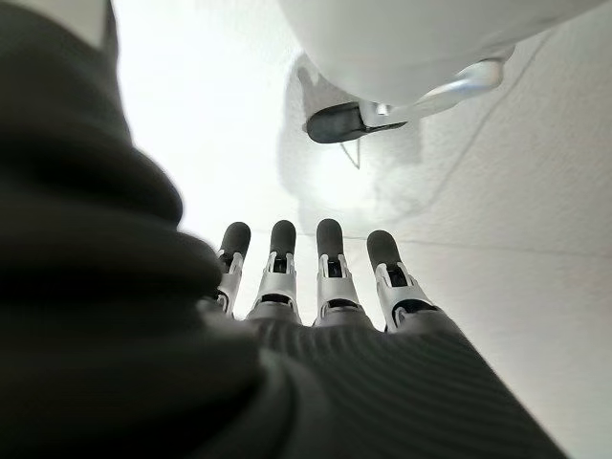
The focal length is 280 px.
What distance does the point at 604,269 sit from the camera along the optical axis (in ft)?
0.845

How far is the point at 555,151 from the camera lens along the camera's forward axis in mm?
227

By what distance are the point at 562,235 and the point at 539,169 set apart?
71 millimetres

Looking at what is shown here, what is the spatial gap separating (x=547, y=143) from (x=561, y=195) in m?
0.051

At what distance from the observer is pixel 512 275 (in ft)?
0.889

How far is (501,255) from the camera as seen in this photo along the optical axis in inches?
10.54

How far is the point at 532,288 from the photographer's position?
0.893ft

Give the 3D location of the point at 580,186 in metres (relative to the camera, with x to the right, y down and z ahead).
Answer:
(0.253, -0.038, 0.233)

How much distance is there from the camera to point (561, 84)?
8.02 inches

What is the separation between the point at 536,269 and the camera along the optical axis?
0.877 ft

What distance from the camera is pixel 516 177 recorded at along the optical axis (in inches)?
9.56

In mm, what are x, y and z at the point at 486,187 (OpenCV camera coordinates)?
(182, -39, 251)

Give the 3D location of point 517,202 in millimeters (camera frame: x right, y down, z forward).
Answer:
(210, -27, 251)

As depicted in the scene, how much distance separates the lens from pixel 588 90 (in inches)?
7.87
